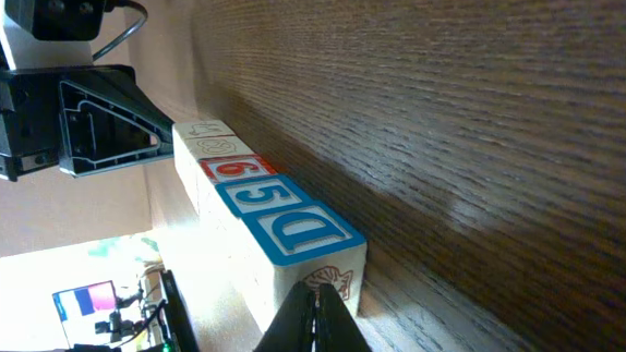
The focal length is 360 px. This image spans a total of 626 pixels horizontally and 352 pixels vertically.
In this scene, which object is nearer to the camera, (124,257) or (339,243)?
(339,243)

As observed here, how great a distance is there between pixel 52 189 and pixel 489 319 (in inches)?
39.81

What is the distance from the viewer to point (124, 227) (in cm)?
94.5

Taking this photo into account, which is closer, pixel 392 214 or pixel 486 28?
pixel 486 28

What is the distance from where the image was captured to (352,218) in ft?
0.367

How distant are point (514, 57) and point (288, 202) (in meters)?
0.084

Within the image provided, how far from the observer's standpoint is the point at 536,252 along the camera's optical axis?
0.063 meters

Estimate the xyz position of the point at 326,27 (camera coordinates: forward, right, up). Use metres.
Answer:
(0.110, 0.004, 0.047)

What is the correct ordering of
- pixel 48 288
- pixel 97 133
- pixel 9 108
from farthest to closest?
pixel 48 288
pixel 97 133
pixel 9 108

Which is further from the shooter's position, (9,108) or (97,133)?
(97,133)

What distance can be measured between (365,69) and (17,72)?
0.694ft

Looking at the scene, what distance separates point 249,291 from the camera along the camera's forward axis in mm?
116

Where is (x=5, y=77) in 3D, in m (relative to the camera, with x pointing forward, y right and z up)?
(0.193, -0.170, 0.054)

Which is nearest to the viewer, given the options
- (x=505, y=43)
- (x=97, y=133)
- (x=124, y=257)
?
(x=505, y=43)

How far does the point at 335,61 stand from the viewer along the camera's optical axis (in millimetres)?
109

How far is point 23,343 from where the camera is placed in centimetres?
222.9

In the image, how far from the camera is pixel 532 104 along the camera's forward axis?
60mm

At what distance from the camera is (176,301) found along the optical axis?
59.6 centimetres

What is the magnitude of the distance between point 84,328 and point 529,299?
2932mm

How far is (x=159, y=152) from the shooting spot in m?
0.227

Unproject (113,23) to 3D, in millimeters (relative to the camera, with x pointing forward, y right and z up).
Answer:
(730, -418, 321)

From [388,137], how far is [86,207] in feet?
3.258

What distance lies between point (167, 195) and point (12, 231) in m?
0.564
